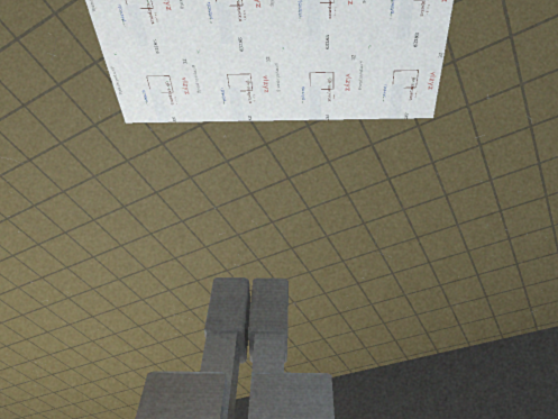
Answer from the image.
Not the pixel distance, the real one: how far is the spot at (206, 117) from the spot at (272, 155)? [cm]
Answer:
Around 7.5 cm.
In this picture, how far from the camera is the spot at (329, 62)? [cm]
Answer:
Around 37.9 cm.
Tell me how far into the scene the spot at (384, 139) sits, measured from the camera. [cm]
Answer:
Around 42.5 cm.
Estimate depth: the spot at (206, 117). [cm]
Answer:
Around 42.4 cm.
What is the depth value of the spot at (411, 234)? [cm]
Answer:
Around 50.3 cm.
Find the distance between the spot at (272, 155) and the camera. [cm]
Answer:
Around 44.7 cm.
i need the depth for the spot at (446, 92)
[cm]
Answer:
Around 38.8 cm.
What's the depth of the spot at (72, 156) in this frame? [cm]
Answer:
Around 46.8 cm.
